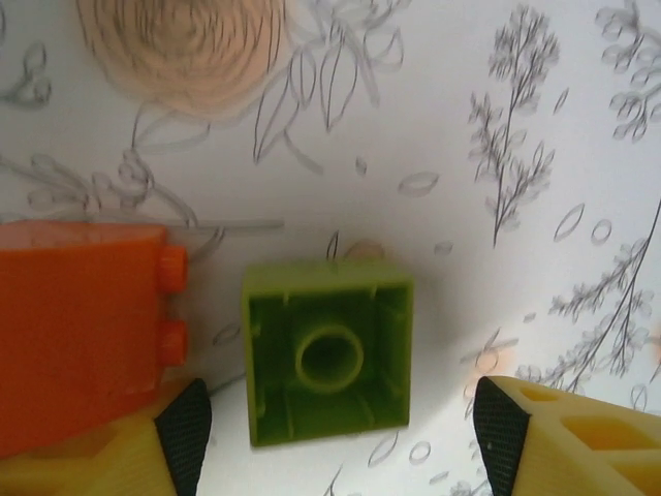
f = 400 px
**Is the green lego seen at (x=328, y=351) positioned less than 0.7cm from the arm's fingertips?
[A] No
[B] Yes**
A

